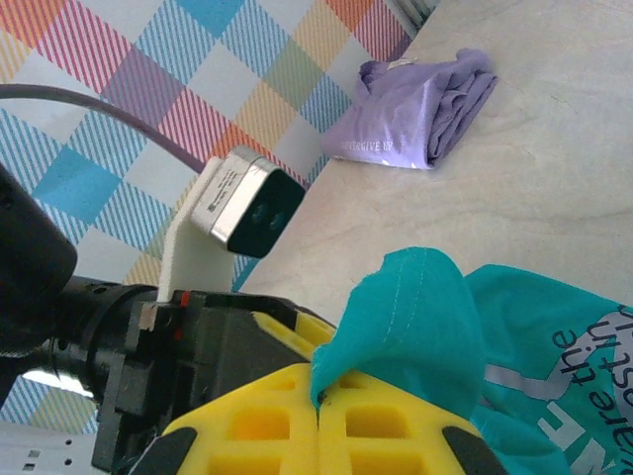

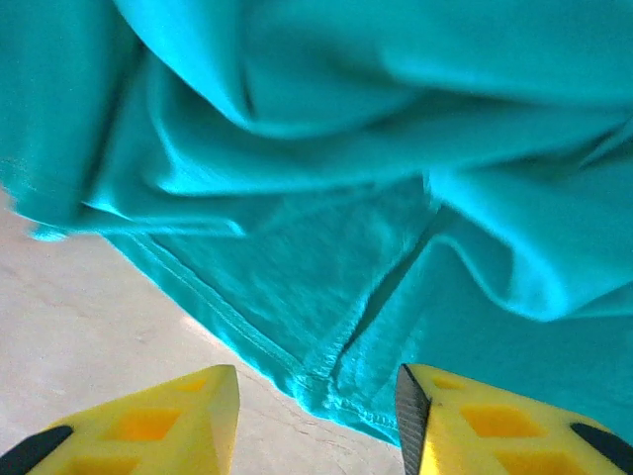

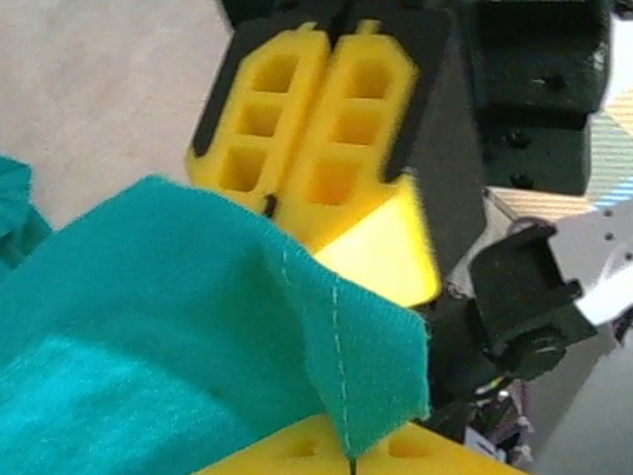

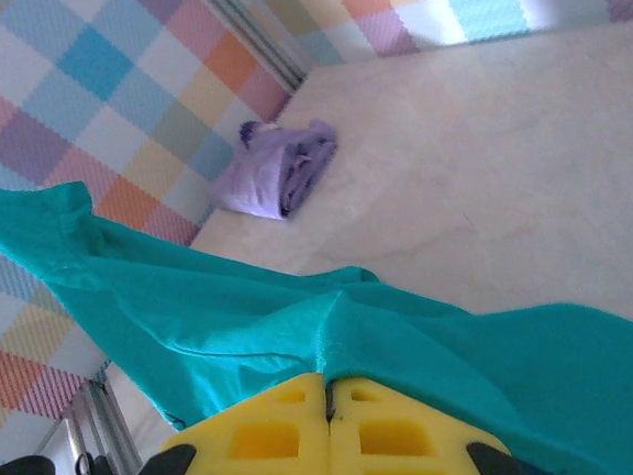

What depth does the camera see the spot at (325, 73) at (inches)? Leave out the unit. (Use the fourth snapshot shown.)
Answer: 32.4
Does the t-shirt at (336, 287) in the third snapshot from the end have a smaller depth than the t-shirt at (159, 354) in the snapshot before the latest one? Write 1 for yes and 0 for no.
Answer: 0
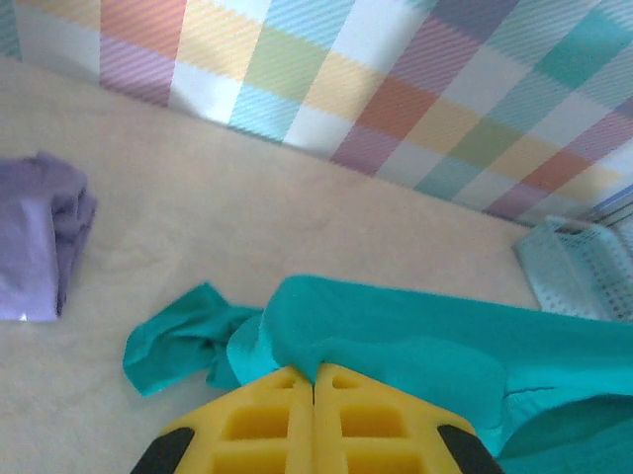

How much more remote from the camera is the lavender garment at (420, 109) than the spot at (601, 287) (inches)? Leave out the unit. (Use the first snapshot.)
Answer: 7.3
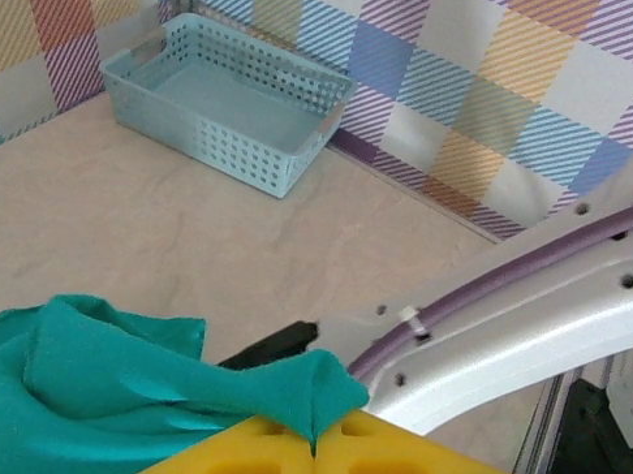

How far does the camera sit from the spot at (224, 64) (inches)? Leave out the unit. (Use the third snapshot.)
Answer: 6.0
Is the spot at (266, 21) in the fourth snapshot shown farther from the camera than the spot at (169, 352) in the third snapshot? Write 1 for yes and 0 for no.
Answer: 1
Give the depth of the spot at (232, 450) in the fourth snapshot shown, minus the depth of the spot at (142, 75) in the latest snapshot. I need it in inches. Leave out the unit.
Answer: -25.6
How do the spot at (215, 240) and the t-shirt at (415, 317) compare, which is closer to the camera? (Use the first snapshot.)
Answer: t-shirt at (415, 317)
